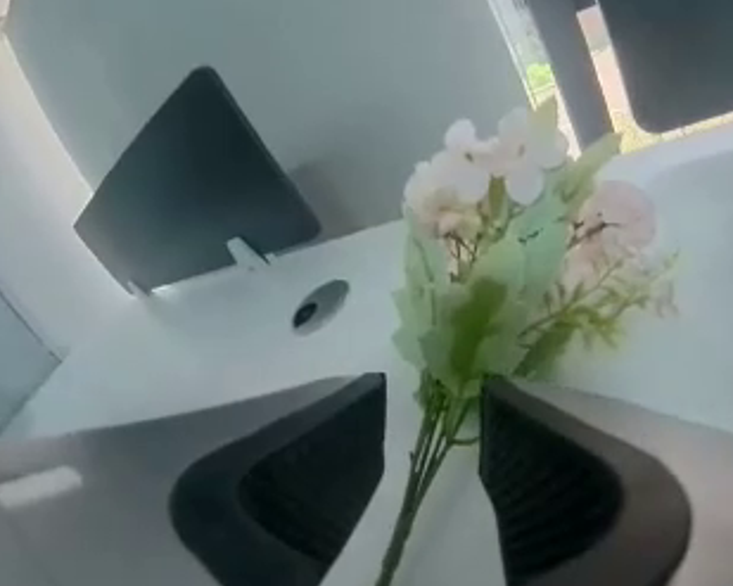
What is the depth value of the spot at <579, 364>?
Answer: Approx. 0.155 m.
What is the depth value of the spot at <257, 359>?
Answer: Approx. 0.346 m.
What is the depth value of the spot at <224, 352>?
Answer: Approx. 0.397 m.
